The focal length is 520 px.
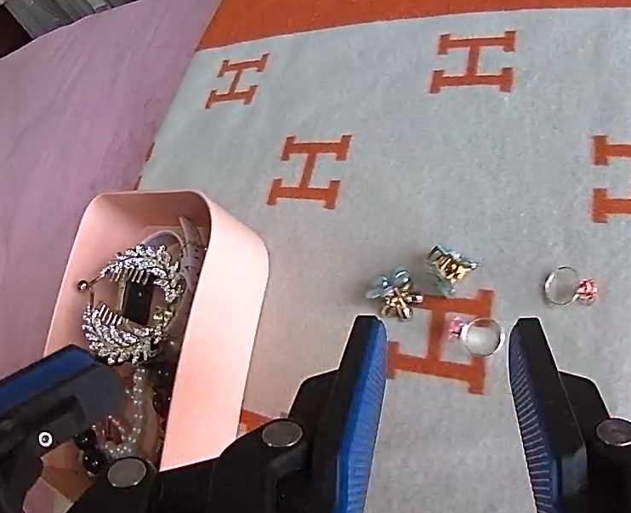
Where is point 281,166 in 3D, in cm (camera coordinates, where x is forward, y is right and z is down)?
(30.0, -2.0, -5.1)

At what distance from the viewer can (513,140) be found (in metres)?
0.228

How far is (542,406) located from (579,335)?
118 mm

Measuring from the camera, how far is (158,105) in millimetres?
643

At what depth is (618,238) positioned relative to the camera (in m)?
0.187

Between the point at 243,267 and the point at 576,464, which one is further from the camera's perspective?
the point at 243,267

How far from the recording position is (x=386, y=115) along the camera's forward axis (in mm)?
273

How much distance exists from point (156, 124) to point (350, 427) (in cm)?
61.5

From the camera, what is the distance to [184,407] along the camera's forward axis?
8.80 inches

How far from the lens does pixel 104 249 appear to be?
32.5 cm

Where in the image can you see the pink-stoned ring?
[479, 335]

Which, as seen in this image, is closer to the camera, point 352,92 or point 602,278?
point 602,278

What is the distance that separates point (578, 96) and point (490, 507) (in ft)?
0.627

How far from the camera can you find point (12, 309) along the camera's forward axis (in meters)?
0.687

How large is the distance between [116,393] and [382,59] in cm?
23.0

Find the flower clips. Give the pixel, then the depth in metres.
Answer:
[450, 266], 0.217 metres

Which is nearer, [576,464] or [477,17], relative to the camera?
[576,464]

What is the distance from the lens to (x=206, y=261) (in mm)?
236

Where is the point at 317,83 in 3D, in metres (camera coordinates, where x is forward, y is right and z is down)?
(0.311, -0.001, -0.106)
